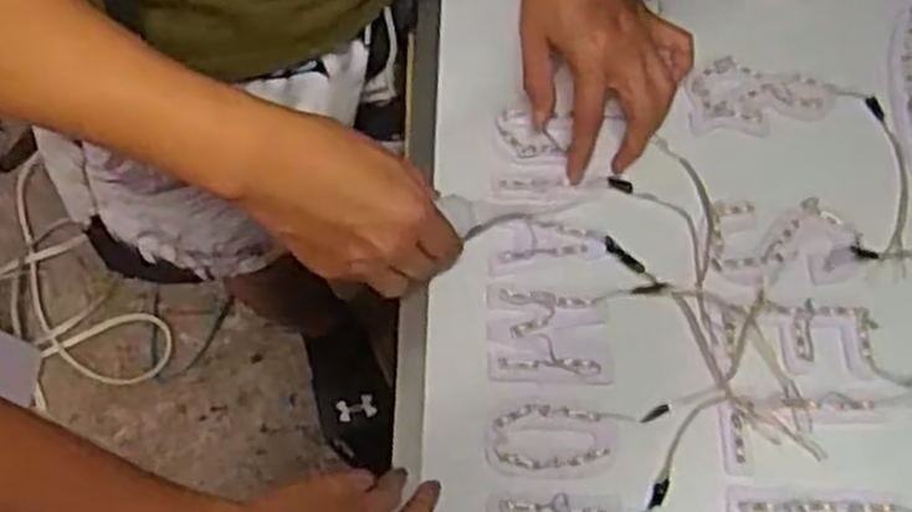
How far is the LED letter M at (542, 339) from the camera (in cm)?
62.2
